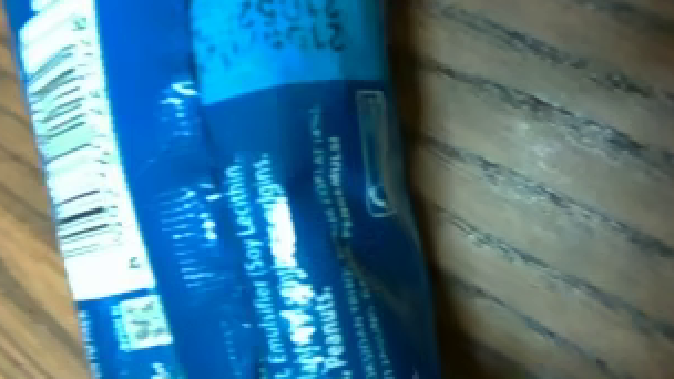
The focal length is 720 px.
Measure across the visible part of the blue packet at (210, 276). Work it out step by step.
Real size ≈ 4.3 cm
Edges: (77, 301), (415, 239)
Apparent size = √((415 - 77)² + (301 - 239)²) = 344 px
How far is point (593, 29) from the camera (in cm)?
8.1
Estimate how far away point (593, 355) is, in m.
0.09
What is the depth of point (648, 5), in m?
0.08
